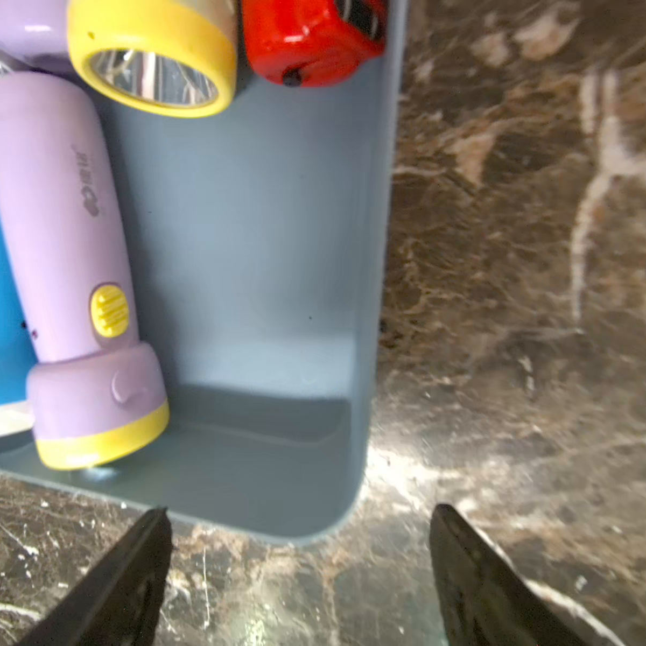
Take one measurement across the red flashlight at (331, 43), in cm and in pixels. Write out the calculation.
Physical size: about 3.8 cm
Opposite edges: (245, 43), (384, 43)
Size in the image = 384 - 245 = 139 px
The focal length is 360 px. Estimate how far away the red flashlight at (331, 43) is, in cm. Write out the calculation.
Depth = focal length * physical size / size in the image = 360 * 3.8 / 139 = 9.8 cm
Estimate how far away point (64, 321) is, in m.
0.123
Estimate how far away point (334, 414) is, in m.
0.145
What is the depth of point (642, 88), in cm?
10.5
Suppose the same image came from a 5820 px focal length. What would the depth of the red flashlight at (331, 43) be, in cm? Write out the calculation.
Depth = focal length * physical size / size in the image = 5820 * 3.8 / 139 = 159.1 cm
